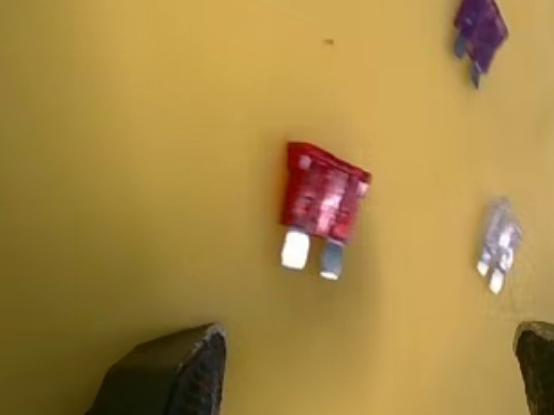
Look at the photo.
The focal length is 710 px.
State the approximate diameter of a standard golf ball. A standard golf ball is about 43 millimetres in diameter.
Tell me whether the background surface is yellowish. Yes, it is.
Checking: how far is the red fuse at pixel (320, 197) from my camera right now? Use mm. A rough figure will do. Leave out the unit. 113
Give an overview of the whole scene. A plain yellow surface fills the view, with a red two-pronged fuse near the middle. A purple fuse sits at the upper right and a clear one lies below it on the right. Two dark gripper fingertips reach in from the bottom of the frame.
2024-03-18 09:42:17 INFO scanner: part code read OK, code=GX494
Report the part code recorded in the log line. GX494
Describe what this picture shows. Three small blade fuses, one red, one purple and one clear, lie on a yellow surface with dark gripper tips at the lower edge.
